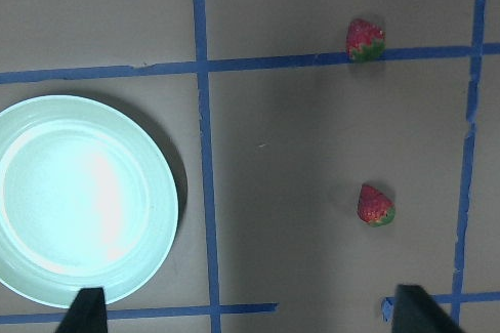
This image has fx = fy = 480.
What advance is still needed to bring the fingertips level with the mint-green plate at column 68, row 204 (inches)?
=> 11.2 in
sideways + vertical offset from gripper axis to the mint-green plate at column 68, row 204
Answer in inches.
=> Left by 6.1 in and down by 1.6 in
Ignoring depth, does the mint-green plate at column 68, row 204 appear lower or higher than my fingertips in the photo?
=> Higher
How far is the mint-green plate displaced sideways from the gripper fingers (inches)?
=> Left by 6.1 in
